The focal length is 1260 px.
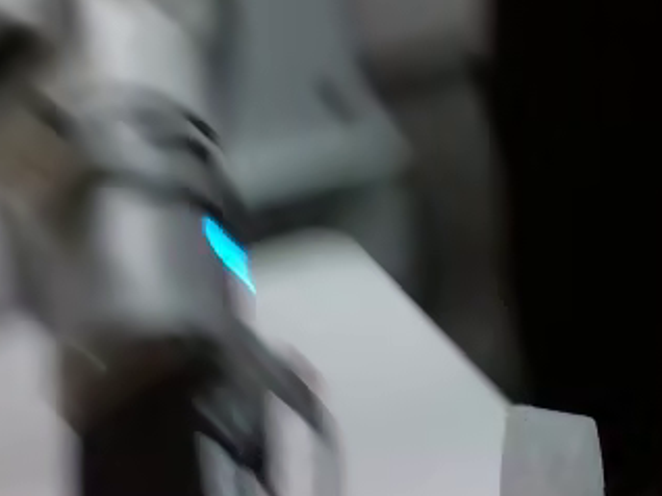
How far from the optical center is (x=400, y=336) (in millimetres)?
599

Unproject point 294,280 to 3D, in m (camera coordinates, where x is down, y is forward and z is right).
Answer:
(0.017, 0.650, -0.019)

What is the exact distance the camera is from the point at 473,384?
56.3 centimetres

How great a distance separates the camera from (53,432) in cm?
55.9

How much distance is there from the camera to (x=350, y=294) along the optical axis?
633 mm

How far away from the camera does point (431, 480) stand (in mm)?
514

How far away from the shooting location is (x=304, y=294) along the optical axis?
637 mm

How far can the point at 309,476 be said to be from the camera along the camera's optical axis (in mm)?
522

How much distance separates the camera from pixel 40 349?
2.024 ft

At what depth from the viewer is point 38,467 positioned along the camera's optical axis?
0.54m
